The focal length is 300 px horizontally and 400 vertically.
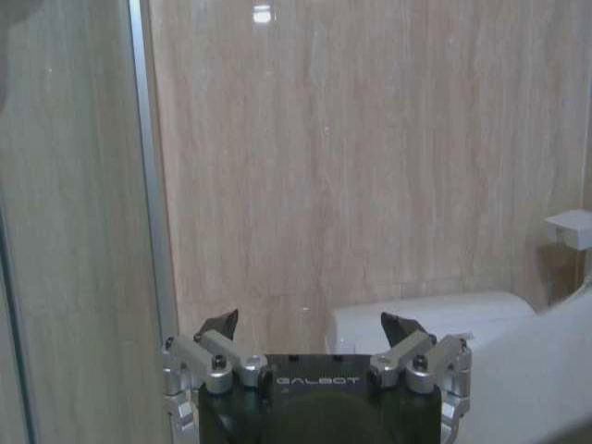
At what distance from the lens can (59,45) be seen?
2.236 ft

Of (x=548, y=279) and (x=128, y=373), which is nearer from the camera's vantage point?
(x=128, y=373)

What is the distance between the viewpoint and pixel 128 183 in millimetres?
681

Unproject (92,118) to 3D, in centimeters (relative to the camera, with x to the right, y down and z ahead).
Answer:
(-48.1, -19.1, 69.2)

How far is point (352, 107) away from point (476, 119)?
0.312 metres

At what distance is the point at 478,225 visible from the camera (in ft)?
2.519

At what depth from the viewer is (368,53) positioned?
2.309 feet

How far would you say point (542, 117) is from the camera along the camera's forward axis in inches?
29.13

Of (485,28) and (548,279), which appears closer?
(485,28)

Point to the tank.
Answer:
(426, 319)

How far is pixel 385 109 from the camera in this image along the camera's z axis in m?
0.722

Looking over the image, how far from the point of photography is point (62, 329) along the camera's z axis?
71.5 cm

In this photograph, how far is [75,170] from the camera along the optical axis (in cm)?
70.1

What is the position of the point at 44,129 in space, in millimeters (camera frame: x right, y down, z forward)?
(-595, -172, 694)

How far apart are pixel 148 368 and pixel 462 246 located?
0.796 meters

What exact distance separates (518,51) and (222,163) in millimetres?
746

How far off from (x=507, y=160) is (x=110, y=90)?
0.971 m
